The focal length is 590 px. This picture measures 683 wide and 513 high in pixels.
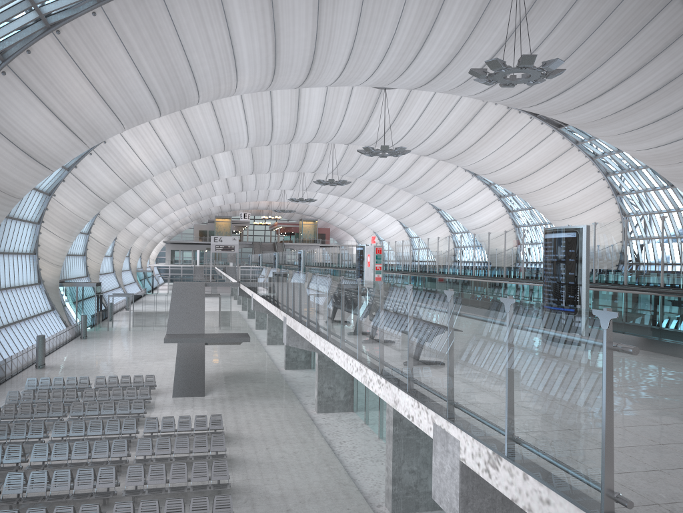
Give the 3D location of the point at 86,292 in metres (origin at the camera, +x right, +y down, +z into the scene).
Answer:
(-21.65, 3.08, 50.19)

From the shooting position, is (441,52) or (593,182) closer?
(441,52)

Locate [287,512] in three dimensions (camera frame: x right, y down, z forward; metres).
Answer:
(-1.35, 6.36, 14.70)

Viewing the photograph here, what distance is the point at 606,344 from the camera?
296 cm

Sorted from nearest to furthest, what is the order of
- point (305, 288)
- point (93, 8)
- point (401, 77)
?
point (305, 288)
point (93, 8)
point (401, 77)

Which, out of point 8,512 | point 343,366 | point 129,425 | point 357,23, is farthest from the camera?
point 357,23

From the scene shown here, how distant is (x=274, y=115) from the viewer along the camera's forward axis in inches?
1794

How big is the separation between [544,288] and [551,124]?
4171 centimetres

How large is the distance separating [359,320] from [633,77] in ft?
102

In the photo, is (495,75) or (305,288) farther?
(495,75)

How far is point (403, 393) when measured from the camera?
5.96 metres

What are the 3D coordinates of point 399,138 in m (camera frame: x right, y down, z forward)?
(5.05, -10.19, 51.19)

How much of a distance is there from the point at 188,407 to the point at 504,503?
22.2 meters

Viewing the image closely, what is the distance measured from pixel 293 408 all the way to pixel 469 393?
21.5 metres

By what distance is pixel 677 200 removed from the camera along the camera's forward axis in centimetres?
4642

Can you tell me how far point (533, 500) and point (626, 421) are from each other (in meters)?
1.75

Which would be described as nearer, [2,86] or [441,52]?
[2,86]

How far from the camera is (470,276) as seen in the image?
17959 mm

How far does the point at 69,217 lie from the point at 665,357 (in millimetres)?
44380

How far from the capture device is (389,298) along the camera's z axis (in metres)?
6.42

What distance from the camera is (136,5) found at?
23863 millimetres

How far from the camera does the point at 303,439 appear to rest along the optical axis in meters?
20.7

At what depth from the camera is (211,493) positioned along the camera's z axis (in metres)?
15.8
